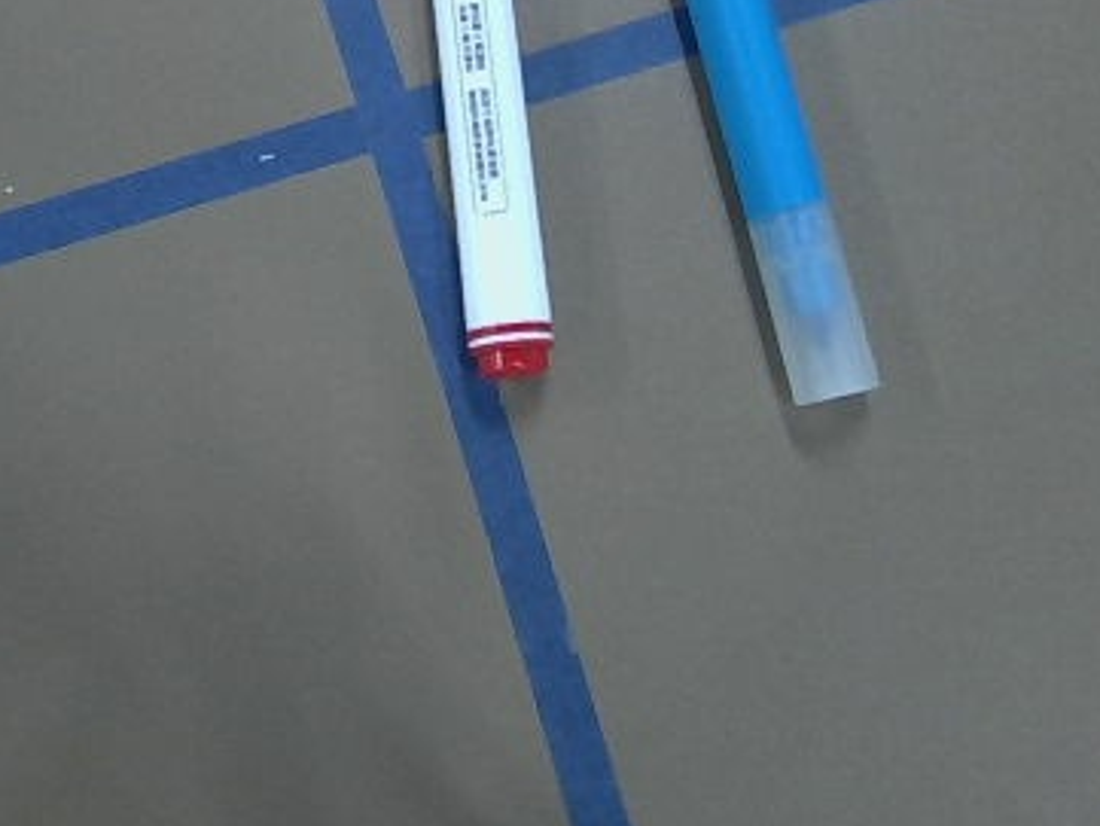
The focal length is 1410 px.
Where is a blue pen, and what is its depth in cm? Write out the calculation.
Location: (793, 230)
Edges: (709, 74), (782, 54)
Size in pixels = sqrt((782 - 709)**2 + (74 - 54)**2) = 76 px
True size ~ 1.4 cm
Distance = focal length * true size / size in pixels = 1410 * 1.4 / 76 = 26.0 cm
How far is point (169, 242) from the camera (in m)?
0.271
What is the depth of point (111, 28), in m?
0.279
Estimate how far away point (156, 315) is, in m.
0.269
